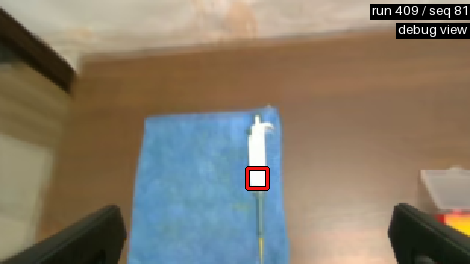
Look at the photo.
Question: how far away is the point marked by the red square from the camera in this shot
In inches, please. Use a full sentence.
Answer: The distance from the camera to the point marked by the red square is 19.7 inches.

